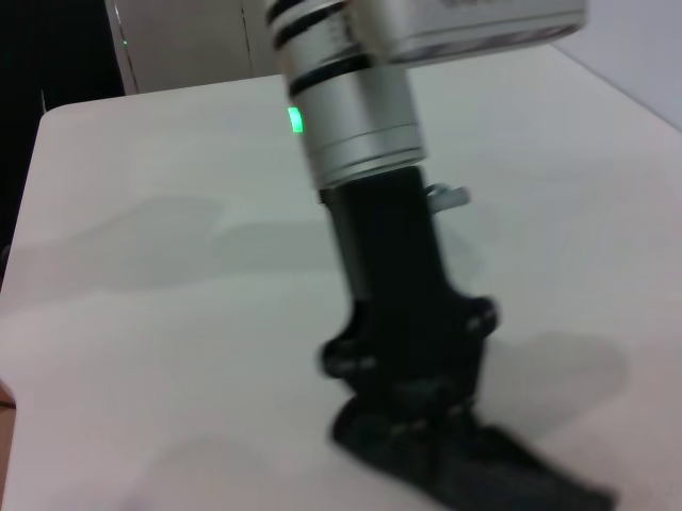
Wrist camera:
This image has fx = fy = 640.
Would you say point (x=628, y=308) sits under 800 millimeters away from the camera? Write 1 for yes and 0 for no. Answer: 1
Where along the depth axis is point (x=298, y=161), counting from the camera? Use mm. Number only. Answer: 587
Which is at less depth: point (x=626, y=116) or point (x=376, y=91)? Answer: point (x=376, y=91)
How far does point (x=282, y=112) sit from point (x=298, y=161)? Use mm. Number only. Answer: 100
